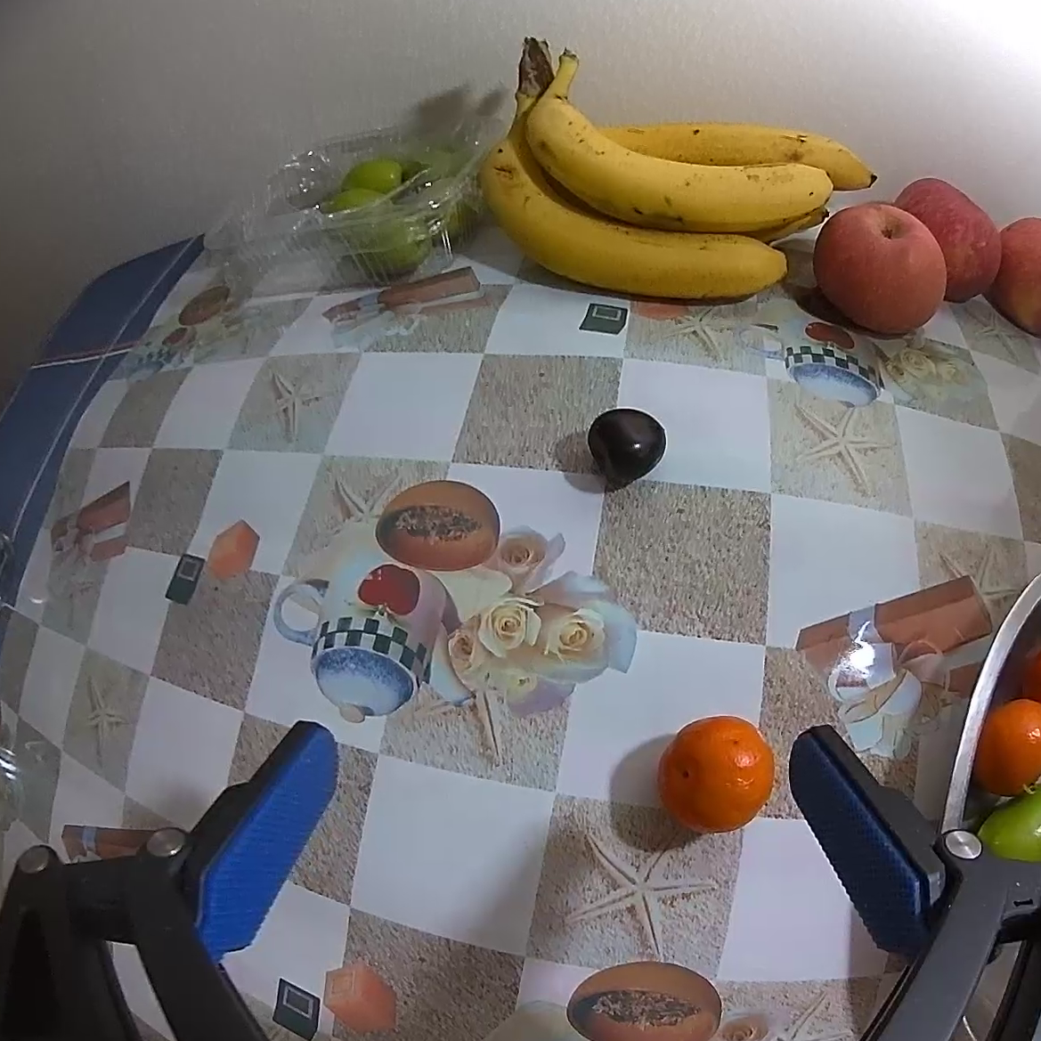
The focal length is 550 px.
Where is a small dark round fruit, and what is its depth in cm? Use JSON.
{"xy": [626, 438], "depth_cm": 20.0}
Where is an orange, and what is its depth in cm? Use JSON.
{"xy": [715, 768], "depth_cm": 14.5}
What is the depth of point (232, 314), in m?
0.303
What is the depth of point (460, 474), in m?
0.228
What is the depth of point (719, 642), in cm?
19.0
